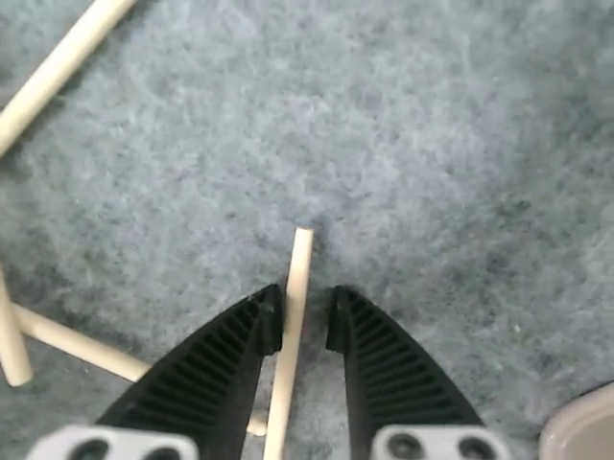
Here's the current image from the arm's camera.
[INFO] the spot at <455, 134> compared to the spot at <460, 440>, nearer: spot at <460, 440>
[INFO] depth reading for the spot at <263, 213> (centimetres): 12.7
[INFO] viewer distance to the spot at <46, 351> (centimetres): 14.0
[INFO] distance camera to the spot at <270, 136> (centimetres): 12.2
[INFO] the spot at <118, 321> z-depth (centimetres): 13.6
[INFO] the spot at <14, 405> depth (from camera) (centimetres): 14.5
